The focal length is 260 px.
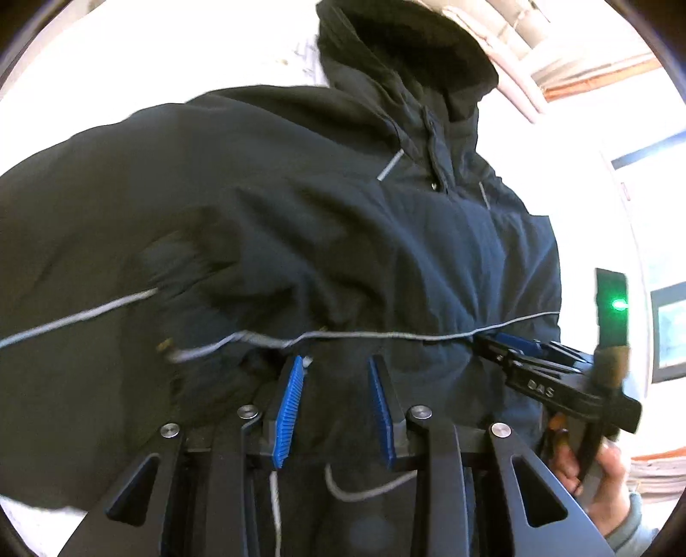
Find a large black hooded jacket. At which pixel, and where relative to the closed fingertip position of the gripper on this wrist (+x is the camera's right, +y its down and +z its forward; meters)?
(343, 214), offset (0.002, -0.080, 0.025)

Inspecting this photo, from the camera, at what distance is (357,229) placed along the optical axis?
0.158 meters

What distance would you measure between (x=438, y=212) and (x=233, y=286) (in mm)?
163

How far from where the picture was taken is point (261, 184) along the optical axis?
139 millimetres

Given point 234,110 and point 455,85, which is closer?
point 234,110

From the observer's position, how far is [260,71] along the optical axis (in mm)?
173

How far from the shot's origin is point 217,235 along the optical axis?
0.123 meters

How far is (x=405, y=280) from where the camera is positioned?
16.9 centimetres

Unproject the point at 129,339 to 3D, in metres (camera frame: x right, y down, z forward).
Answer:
(-0.100, 0.024, 0.095)

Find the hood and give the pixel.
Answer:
[403, 47]

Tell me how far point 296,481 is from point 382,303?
0.119 m

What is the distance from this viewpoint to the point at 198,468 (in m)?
0.057

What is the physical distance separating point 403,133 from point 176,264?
0.204 metres

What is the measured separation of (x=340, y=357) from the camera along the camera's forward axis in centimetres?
14.8

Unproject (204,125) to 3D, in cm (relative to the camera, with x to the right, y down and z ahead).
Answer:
(-8.7, -10.5, 12.9)

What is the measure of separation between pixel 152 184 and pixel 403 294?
0.167 m

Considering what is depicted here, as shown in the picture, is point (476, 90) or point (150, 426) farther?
point (476, 90)

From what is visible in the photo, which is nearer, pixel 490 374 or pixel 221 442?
pixel 221 442

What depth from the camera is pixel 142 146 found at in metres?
0.109
